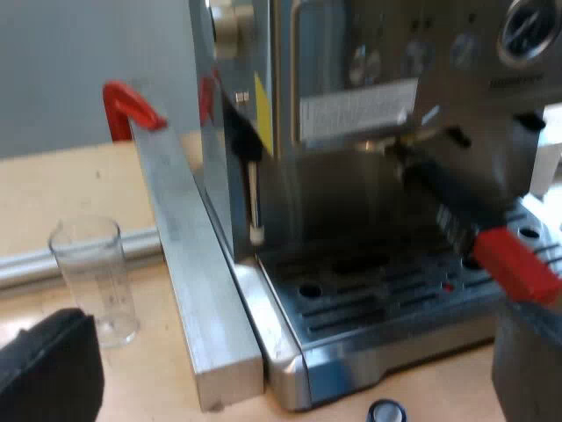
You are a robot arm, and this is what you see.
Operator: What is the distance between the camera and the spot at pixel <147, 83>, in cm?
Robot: 75.5 cm
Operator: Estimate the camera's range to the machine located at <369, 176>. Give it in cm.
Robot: 45.8 cm
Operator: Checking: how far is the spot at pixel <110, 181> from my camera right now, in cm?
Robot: 65.6 cm
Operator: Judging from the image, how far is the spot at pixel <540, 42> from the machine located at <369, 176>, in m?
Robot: 0.180 m
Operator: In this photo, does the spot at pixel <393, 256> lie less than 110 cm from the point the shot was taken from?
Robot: yep
